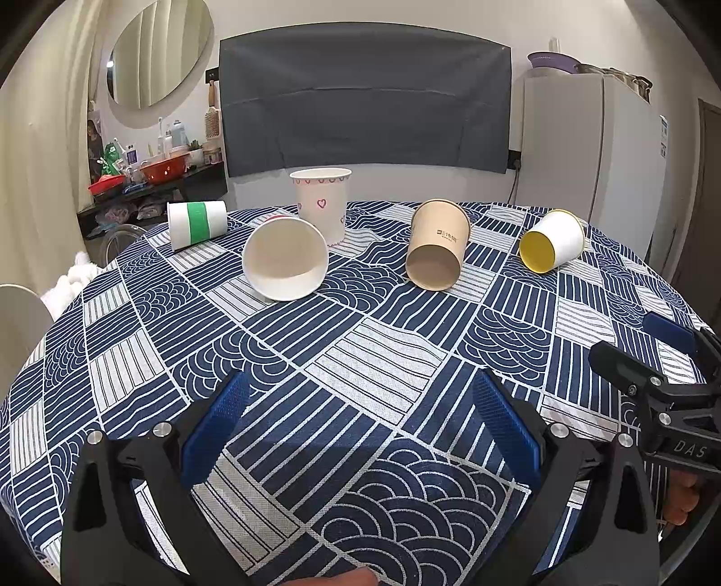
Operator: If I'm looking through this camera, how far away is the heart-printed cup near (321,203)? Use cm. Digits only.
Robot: 30.0
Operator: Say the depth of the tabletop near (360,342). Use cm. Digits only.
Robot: 19.9
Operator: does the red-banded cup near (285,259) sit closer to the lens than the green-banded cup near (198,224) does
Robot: Yes
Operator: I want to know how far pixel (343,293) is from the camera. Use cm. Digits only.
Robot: 25.2
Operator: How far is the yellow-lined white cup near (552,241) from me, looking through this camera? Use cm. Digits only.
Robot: 25.3
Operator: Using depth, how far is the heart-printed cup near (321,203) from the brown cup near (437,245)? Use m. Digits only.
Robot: 0.145
